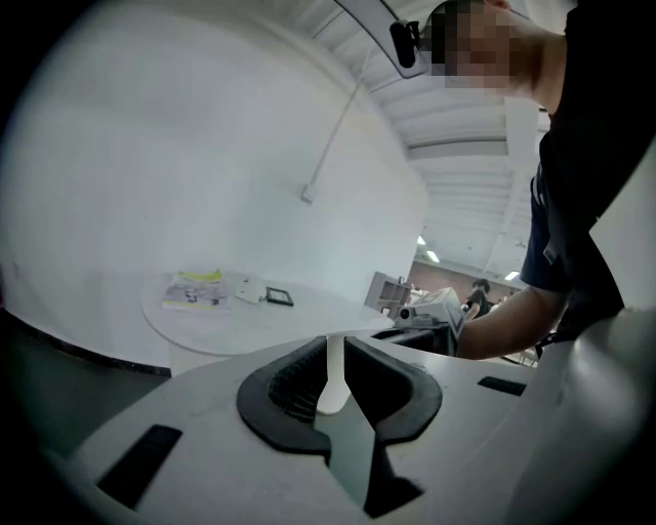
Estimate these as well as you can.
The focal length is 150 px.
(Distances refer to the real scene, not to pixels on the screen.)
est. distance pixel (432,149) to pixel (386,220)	0.99 m
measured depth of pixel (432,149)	1.29 m
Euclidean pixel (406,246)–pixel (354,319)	1.51 m
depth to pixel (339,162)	1.01 m
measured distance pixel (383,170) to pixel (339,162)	0.56 m
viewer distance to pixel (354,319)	0.76 m
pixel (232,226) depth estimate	0.71 m
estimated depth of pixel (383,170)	1.32 m
